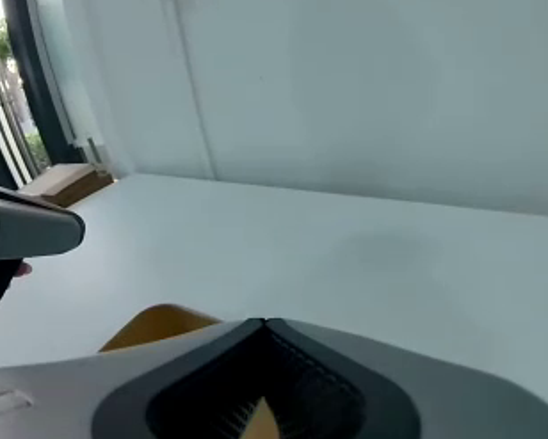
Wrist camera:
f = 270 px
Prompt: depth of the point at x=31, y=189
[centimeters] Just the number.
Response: 67

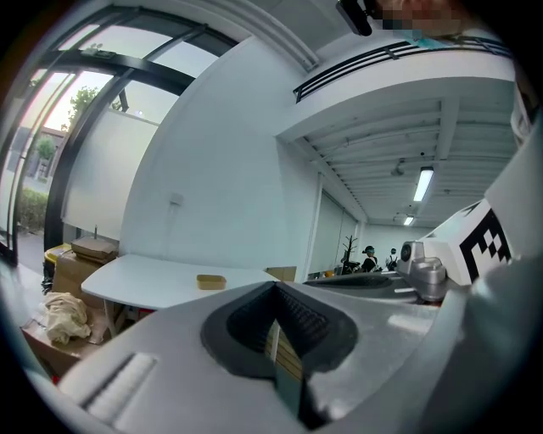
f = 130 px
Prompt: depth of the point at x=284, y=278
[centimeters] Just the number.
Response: 165

